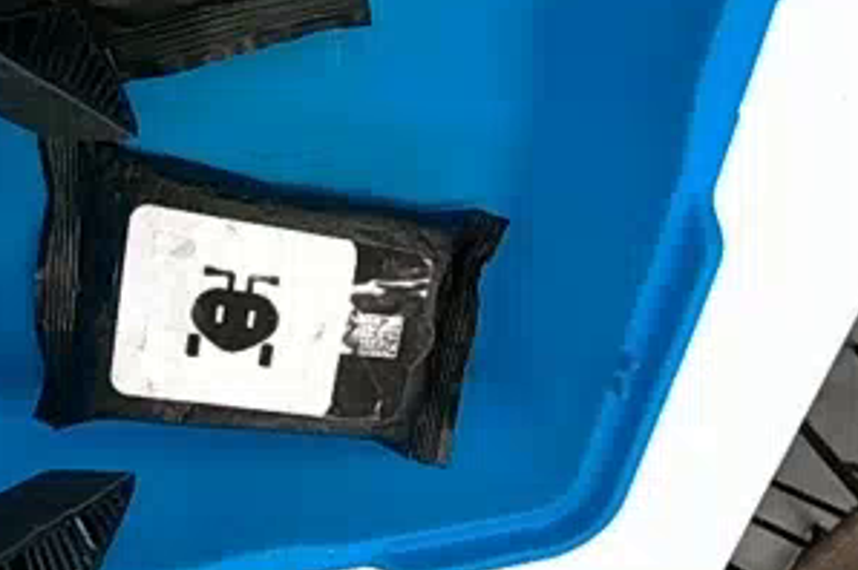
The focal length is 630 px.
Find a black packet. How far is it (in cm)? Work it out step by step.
Location: (254, 303)
Edge pixels: (37, 281), (475, 324)
Size in pixels = √((475 - 37)² + (324 - 281)²) = 440 px
Real size ≈ 13.9 cm
Distance from the camera = focal length × real size / size in pixels = 630 × 13.9 / 440 = 19.9 cm
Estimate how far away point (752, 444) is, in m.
0.347
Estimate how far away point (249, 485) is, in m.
0.210
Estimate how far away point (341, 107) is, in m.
0.195
